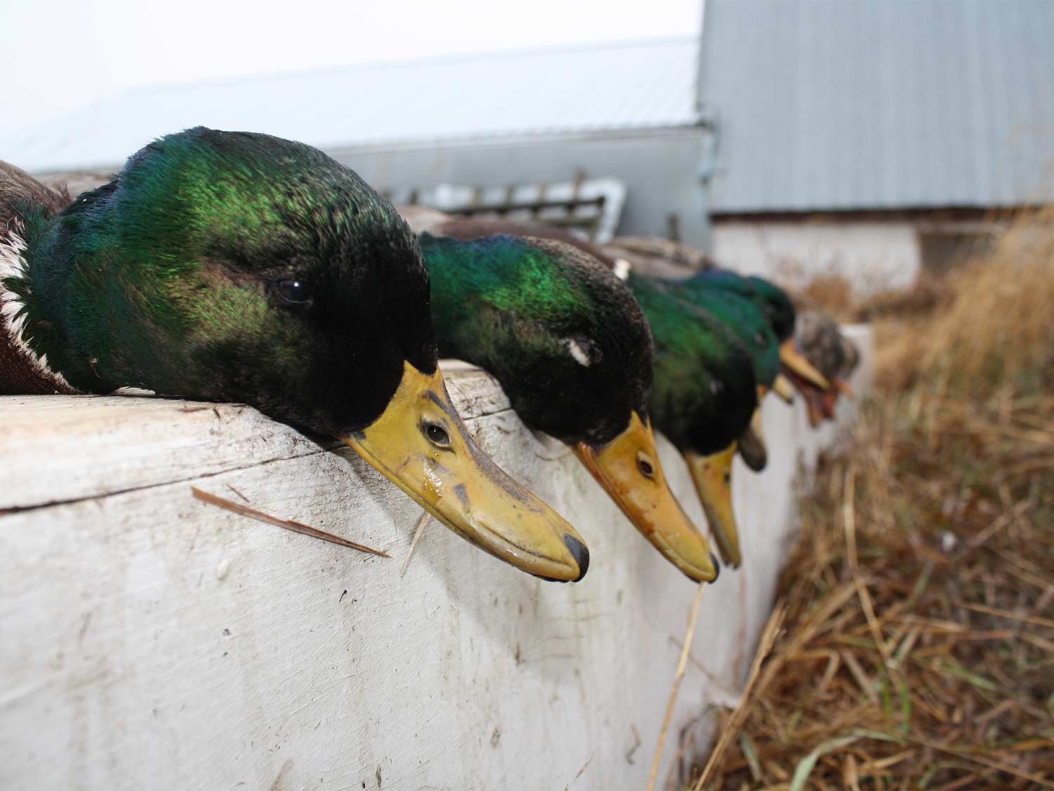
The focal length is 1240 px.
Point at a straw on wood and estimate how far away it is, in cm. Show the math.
Pixel: (282, 522)
Edges: (191, 491), (389, 556)
Size in pixels = sqrt((389 - 191)**2 + (556 - 491)**2) = 208 px
Real size ~ 4.3 cm
Depth = focal length * real size / size in pixels = 1240 * 4.3 / 208 = 25.6 cm
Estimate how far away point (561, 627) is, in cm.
35.9
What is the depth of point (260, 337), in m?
0.29
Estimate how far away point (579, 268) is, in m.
0.37
